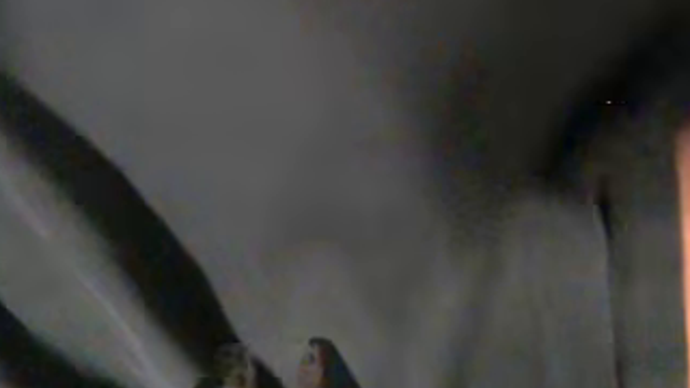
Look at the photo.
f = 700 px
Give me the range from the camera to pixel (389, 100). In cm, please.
16.6
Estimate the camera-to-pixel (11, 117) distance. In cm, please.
19.0
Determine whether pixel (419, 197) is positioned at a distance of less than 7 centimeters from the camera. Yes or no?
no
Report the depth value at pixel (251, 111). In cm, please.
17.4
